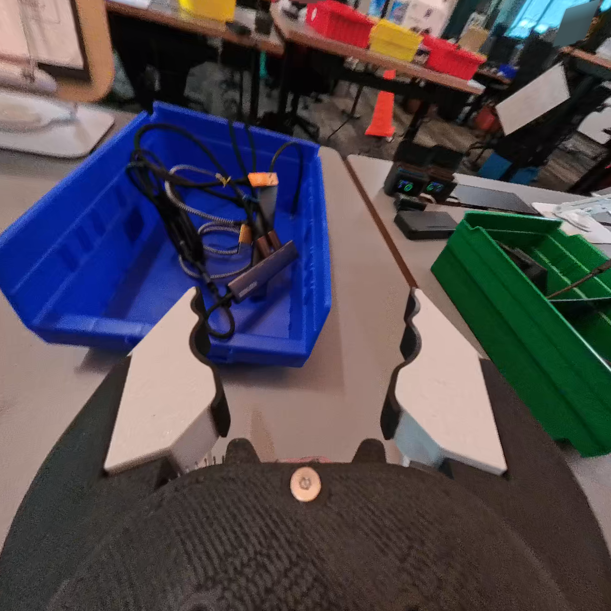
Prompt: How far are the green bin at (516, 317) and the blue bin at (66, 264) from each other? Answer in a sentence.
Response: The green bin at (516, 317) and the blue bin at (66, 264) are 44.5 cm apart.

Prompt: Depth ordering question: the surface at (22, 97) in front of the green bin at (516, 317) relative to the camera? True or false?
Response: false

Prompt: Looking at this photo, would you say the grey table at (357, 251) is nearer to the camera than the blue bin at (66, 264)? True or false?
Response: false

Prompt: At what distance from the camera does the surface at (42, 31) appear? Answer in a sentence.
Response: The surface at (42, 31) sits 27.6 cm from the camera.

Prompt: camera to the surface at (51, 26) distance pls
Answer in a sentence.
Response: Along the camera's viewing axis, the surface at (51, 26) is 27.7 cm out.

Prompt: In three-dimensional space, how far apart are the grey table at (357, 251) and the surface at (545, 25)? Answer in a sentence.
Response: A straight line from the grey table at (357, 251) to the surface at (545, 25) would be 674.9 cm long.

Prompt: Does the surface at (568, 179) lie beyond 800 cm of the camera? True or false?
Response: false

